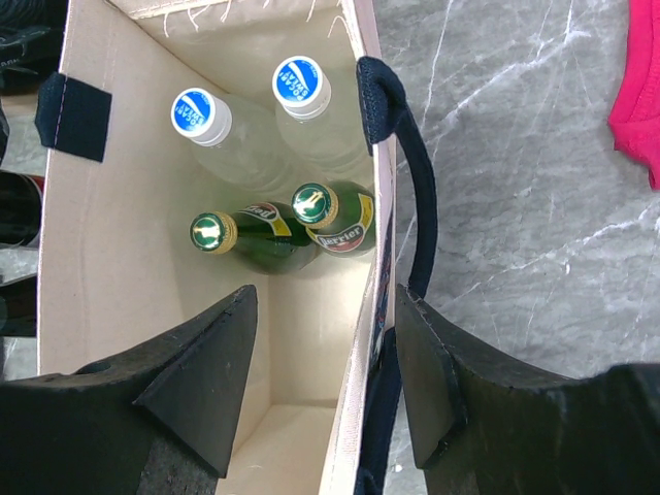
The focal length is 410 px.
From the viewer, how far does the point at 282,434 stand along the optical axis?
0.369 m

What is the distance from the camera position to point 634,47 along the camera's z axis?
0.374 metres

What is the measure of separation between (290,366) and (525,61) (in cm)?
39.5

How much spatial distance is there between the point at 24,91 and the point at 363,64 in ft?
1.551

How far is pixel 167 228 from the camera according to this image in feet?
0.934

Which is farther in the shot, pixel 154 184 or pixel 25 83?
pixel 25 83

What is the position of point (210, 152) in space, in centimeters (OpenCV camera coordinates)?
(-8.6, -6.3, 27.4)

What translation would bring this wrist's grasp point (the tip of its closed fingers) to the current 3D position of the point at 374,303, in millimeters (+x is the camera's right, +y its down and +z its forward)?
(21, 7, 26)

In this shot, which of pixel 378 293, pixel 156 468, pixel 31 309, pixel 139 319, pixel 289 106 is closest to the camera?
pixel 156 468

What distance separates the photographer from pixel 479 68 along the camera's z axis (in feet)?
1.343

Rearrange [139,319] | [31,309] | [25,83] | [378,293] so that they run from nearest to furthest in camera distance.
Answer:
[378,293], [139,319], [31,309], [25,83]

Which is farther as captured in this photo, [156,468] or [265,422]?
[265,422]

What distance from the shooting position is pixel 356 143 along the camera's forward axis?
286 millimetres

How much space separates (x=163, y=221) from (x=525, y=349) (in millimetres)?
347

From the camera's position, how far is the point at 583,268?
1.269 ft

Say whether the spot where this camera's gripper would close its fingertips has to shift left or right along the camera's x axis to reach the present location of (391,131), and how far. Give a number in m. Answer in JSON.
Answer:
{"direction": "right", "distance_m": 0.028}

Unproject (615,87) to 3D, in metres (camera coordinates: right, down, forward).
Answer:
(0.266, -0.152, 0.384)

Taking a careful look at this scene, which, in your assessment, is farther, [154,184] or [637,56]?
[637,56]

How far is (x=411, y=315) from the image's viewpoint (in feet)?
0.366

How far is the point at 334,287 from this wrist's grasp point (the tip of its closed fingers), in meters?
0.283

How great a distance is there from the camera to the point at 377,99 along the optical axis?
0.168 meters

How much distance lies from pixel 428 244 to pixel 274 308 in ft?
0.690

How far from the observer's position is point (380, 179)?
6.78 inches

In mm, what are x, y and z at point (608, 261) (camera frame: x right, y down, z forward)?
(259, 15, 383)

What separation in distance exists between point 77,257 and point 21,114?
0.431 meters

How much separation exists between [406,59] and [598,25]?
18.5 cm

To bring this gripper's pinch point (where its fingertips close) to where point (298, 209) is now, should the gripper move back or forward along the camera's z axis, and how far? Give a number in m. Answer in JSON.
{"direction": "forward", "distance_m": 0.097}
